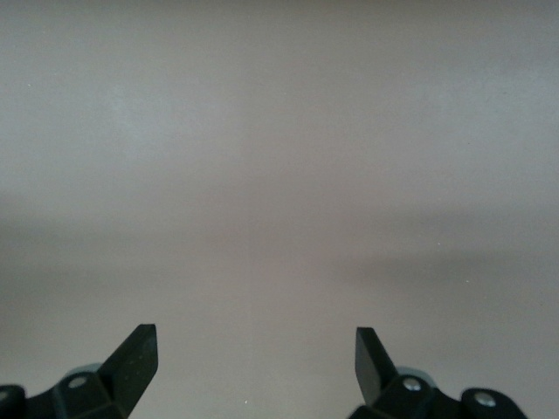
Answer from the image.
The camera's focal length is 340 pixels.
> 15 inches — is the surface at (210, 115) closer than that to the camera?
No.
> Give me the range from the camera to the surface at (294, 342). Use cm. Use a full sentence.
Looking through the camera, the surface at (294, 342) is about 56.2 centimetres away.
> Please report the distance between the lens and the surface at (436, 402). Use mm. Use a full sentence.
Along the camera's viewing axis, the surface at (436, 402) is 100 millimetres out.
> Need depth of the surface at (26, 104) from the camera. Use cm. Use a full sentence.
Seen from the camera, the surface at (26, 104) lies at a depth of 51.9 centimetres.
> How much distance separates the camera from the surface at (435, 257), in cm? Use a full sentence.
Seen from the camera, the surface at (435, 257) lies at a depth of 52.8 centimetres.
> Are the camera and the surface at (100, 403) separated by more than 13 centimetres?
No.
